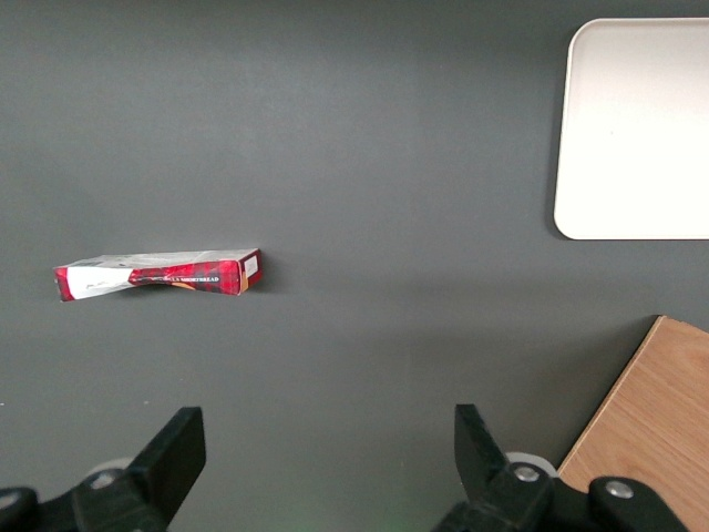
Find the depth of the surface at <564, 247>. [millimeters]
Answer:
roughly 577 millimeters
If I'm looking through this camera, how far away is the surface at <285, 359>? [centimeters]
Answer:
roughly 61.5 centimeters
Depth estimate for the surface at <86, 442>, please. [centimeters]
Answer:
roughly 64.6 centimeters
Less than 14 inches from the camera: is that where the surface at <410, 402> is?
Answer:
no
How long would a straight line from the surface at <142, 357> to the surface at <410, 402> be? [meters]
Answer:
roughly 0.394 meters
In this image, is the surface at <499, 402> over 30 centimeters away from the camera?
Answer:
yes
